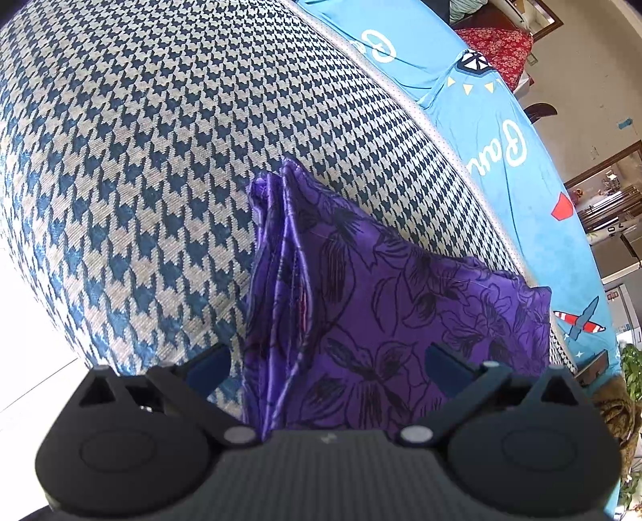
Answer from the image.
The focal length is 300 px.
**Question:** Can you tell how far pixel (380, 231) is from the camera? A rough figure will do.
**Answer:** It's 257 mm away.

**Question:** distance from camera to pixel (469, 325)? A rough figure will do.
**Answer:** It's about 301 mm away.

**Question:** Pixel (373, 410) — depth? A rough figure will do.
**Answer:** I'd say 196 mm.

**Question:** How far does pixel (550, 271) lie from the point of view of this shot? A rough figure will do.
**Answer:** Around 523 mm.

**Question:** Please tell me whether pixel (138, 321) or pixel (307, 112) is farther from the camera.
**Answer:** Pixel (307, 112) is the farther one.

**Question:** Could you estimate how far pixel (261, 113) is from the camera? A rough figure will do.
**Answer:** Roughly 256 mm.

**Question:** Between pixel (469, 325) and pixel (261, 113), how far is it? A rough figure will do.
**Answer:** My estimate is 310 mm.

